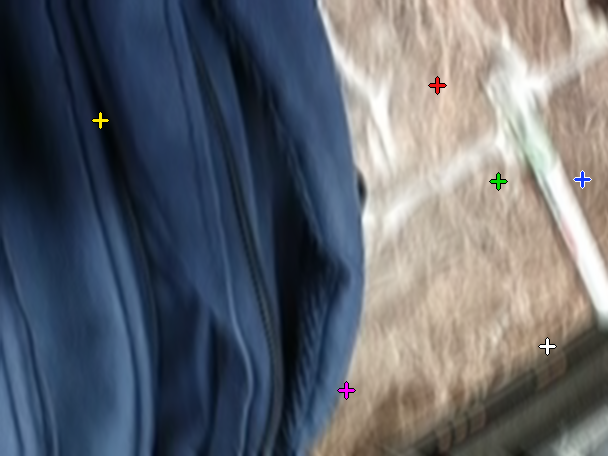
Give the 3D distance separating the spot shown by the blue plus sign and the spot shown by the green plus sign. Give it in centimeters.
4.5cm
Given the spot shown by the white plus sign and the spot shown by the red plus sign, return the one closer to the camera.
the spot shown by the red plus sign
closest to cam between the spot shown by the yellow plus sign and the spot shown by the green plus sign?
the spot shown by the yellow plus sign
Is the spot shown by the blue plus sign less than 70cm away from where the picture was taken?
yes
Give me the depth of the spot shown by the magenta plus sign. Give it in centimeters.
27.9cm
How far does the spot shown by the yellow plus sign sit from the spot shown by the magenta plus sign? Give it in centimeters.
16.5cm
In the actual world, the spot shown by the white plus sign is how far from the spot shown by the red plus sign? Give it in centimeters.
13.1cm
